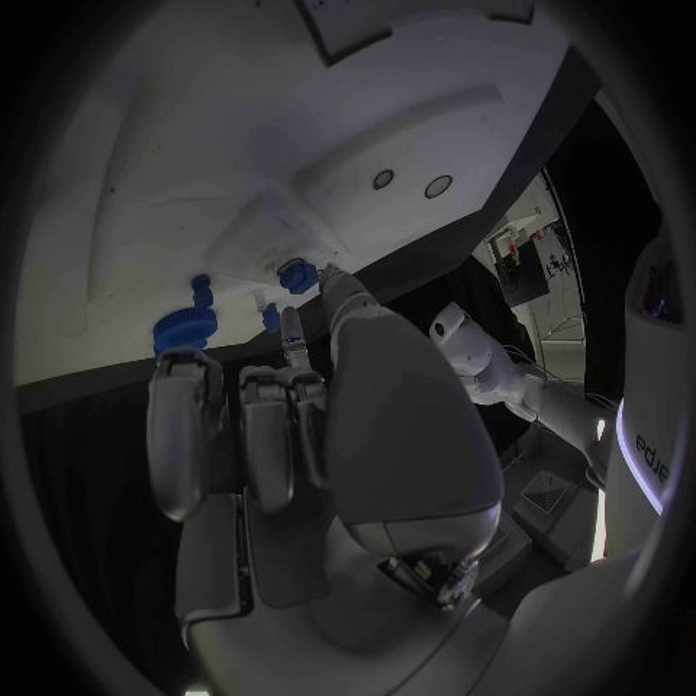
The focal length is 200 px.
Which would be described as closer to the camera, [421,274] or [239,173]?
[239,173]

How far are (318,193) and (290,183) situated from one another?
0.015 meters

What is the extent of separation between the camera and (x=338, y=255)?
165mm

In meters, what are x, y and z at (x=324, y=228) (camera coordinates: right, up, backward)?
(-0.014, 0.063, -0.119)

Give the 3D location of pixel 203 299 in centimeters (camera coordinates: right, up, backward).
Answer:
(-9.4, 2.6, -10.8)

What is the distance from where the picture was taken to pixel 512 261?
1106 mm

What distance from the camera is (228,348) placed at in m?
0.296

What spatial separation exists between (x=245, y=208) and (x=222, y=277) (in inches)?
2.31

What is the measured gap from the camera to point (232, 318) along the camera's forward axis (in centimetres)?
19.8

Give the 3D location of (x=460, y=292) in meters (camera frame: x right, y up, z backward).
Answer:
(0.740, 0.281, -1.092)

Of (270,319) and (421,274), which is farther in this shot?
(421,274)

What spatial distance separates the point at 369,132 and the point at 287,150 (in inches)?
1.45

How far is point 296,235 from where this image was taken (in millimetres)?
112

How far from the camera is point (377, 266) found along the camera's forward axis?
254mm

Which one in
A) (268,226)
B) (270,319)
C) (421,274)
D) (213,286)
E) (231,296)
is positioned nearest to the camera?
(268,226)

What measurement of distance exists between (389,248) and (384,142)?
127 mm

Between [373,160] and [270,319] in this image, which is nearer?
[373,160]

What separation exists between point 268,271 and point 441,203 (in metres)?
0.147

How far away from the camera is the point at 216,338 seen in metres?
0.222

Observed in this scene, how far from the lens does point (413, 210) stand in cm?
13.6

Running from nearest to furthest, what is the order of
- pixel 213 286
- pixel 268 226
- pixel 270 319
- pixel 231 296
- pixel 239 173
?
pixel 239 173, pixel 268 226, pixel 213 286, pixel 231 296, pixel 270 319

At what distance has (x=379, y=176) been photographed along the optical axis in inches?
3.49

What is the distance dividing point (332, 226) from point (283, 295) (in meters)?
0.104
